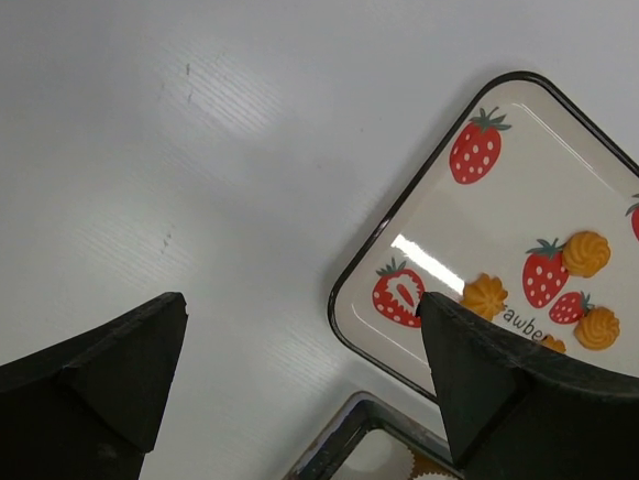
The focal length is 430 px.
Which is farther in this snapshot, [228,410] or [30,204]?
[228,410]

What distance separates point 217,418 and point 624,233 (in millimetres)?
403

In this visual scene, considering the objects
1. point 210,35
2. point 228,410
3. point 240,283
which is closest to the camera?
point 210,35

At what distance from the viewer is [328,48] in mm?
325

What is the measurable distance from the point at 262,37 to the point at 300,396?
0.299 m

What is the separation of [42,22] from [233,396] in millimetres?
323

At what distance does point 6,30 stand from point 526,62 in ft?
1.256

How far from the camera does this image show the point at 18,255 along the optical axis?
33.1 centimetres

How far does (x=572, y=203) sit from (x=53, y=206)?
1.396 feet

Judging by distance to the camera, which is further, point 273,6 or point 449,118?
point 449,118

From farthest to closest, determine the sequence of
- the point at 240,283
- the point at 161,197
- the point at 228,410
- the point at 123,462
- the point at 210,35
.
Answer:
the point at 228,410 > the point at 240,283 > the point at 161,197 > the point at 210,35 > the point at 123,462

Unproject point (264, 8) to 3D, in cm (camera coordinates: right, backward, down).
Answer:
(-4.0, -31.4, -16.7)

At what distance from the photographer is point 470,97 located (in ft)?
1.131

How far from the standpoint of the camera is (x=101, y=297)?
346 millimetres

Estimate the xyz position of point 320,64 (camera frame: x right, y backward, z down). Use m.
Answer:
(0.001, -0.327, -0.132)

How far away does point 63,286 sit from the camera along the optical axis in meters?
0.340

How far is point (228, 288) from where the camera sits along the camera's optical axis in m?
0.357

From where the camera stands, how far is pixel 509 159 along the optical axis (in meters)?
0.358

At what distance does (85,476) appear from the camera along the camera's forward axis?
0.085 meters

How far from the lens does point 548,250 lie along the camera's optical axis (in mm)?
380

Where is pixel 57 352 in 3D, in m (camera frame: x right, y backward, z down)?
(-0.057, -0.091, 0.024)

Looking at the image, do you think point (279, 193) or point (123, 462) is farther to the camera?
point (279, 193)

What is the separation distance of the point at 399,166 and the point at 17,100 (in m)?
0.288
